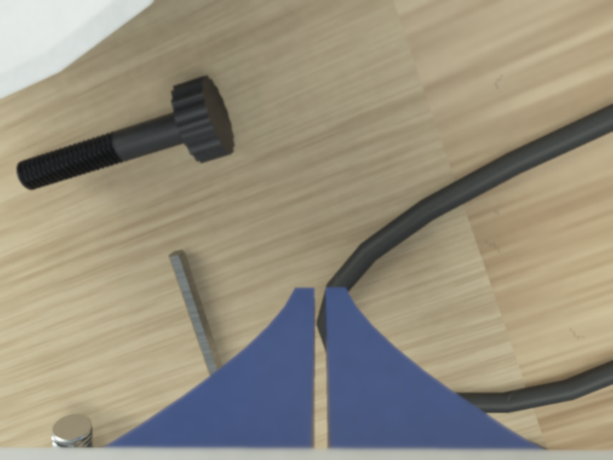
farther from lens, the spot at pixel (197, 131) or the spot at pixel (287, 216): spot at pixel (287, 216)
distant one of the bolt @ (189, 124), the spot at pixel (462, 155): spot at pixel (462, 155)
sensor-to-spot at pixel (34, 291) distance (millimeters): 168
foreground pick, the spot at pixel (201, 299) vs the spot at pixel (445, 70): spot at pixel (445, 70)
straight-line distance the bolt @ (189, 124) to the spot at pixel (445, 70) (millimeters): 63
